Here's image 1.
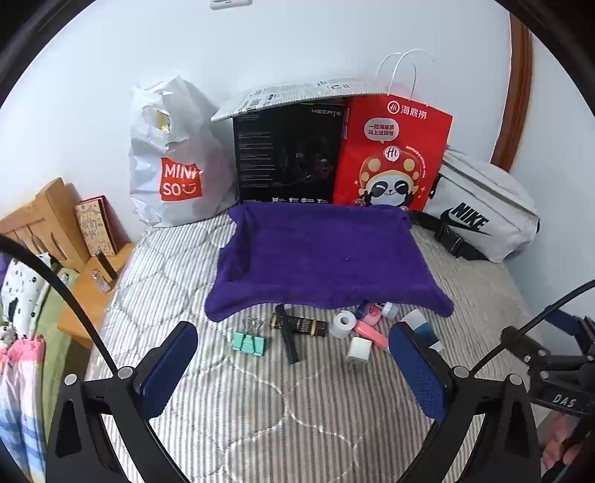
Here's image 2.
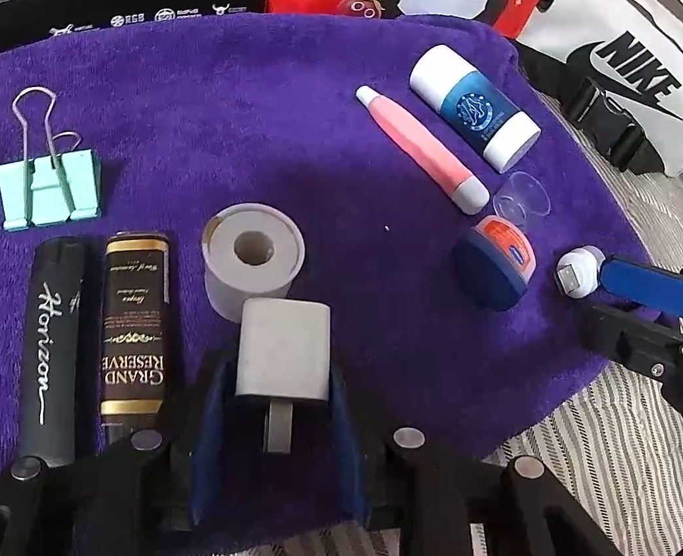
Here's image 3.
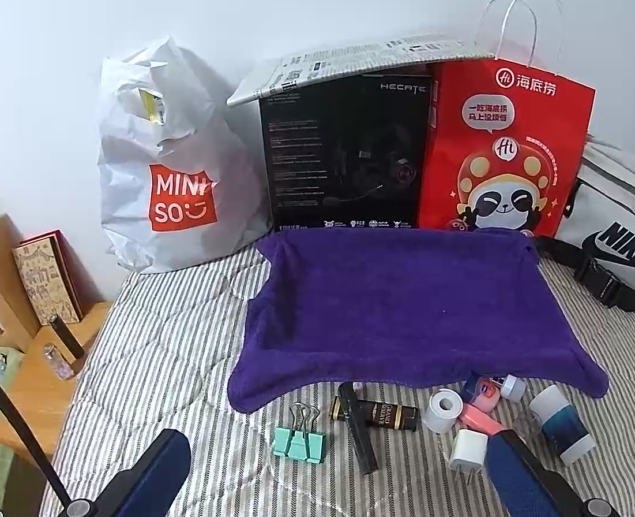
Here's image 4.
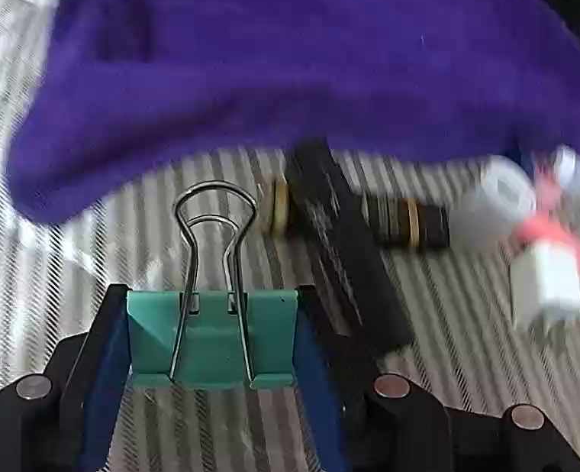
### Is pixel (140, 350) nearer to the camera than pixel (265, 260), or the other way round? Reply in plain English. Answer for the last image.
Pixel (140, 350) is in front.

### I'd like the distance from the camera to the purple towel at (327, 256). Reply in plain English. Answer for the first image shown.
The camera is 40.0 centimetres from the purple towel at (327, 256).

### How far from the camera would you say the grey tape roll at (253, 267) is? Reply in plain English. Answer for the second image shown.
It's 11.3 centimetres away.

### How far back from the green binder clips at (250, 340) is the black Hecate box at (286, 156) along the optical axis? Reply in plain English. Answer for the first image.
14.0 centimetres behind.

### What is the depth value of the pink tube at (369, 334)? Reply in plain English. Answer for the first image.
Maybe 29.3 centimetres.

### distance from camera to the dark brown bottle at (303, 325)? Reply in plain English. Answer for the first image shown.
Roughly 30.3 centimetres.

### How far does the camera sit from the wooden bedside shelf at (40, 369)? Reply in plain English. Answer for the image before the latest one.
Looks like 57.0 centimetres.

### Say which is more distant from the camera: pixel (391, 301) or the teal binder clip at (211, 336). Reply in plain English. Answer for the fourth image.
Pixel (391, 301) is deeper.

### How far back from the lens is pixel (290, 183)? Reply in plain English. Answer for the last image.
Its depth is about 17.3 centimetres.

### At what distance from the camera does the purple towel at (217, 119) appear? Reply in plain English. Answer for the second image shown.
It's roughly 17.2 centimetres from the lens.

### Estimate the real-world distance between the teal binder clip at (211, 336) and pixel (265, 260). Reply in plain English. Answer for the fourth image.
Around 6.2 centimetres.

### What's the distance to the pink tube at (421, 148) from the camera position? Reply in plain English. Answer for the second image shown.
Roughly 18.8 centimetres.

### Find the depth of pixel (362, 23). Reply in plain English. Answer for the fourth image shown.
Approximately 26.5 centimetres.

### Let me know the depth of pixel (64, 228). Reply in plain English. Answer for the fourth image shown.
Depth: 15.4 centimetres.

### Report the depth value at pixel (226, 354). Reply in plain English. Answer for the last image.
Somewhere near 11.2 centimetres.

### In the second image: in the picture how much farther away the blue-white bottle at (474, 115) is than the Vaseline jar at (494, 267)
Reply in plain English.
My estimate is 4.0 centimetres.

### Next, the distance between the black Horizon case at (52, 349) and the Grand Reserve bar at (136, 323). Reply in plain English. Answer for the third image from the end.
Roughly 2.9 centimetres.

